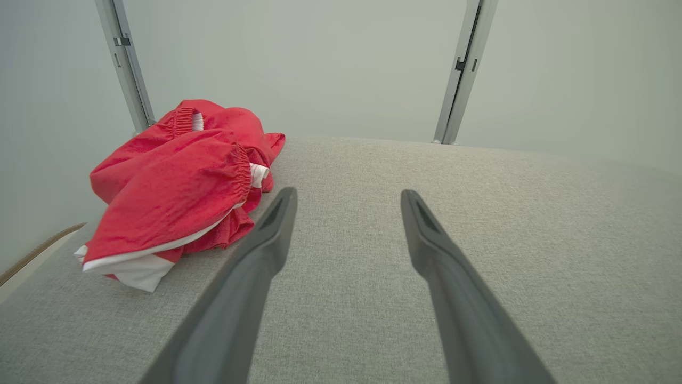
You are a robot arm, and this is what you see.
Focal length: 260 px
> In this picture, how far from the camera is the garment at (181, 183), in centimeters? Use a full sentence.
The garment at (181, 183) sits 19.8 centimeters from the camera.
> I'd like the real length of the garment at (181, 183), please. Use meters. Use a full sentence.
The longest visible dimension of the garment at (181, 183) is 0.202 meters.
